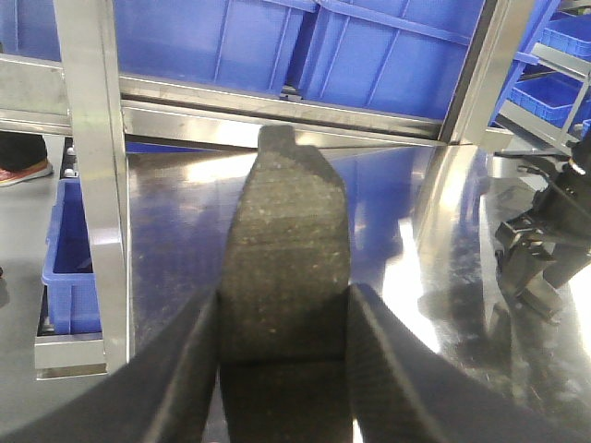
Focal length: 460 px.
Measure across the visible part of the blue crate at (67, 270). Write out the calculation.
True size ≈ 33.0 cm
Endpoints: (57, 188), (75, 332)
Apparent size = sqrt((75 - 57)^2 + (332 - 188)^2) = 145 px
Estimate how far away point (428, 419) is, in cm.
6.4
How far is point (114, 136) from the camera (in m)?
0.634
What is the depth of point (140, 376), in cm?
7.7
